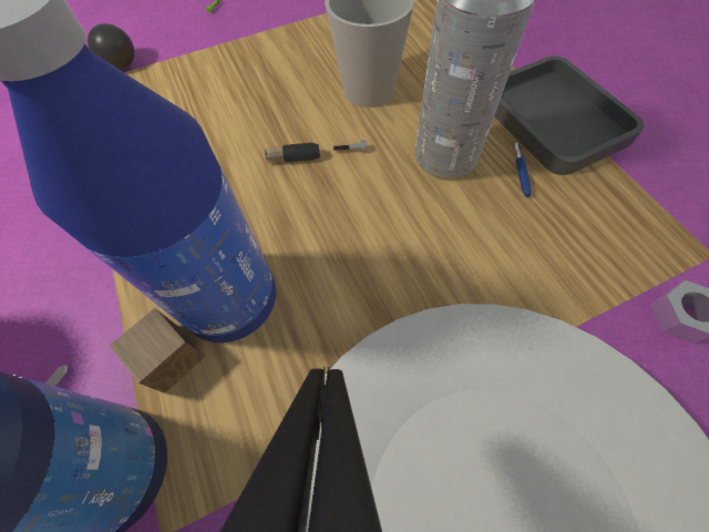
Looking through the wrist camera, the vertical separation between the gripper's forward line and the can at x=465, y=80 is one hundred thirteen millimetres up.
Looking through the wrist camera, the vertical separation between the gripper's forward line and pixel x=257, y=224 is fourteen millimetres up.
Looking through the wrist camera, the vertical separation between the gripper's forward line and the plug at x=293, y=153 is sixty-three millimetres up.
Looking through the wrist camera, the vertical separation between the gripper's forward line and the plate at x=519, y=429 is seventy-four millimetres down.
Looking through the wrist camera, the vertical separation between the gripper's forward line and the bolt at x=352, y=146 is sixty-seven millimetres up.
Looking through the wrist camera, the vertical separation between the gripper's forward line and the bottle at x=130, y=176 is seventy-six millimetres up.
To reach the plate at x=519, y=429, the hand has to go right.
